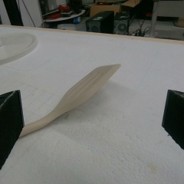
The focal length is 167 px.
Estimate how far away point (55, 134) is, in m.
0.21
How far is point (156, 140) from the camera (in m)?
0.18
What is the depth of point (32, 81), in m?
0.31
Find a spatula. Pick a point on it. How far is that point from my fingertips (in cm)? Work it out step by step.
Where the fingertips would meet: pixel (88, 101), depth ≈ 11.2 cm
Spatula: pixel (89, 87), depth ≈ 20.9 cm
Forward = object depth - fingertip depth = 20.9 - 11.2 = 9.7 cm
Right of the fingertips ≈ 0.9 cm
Down from the fingertips ≈ -1.2 cm
Straight-line distance = sqrt(forward^2 + right^2 + down^2) = sqrt(9.7^2 + 0.9^2 + (-1.2)^2) = 9.8 cm
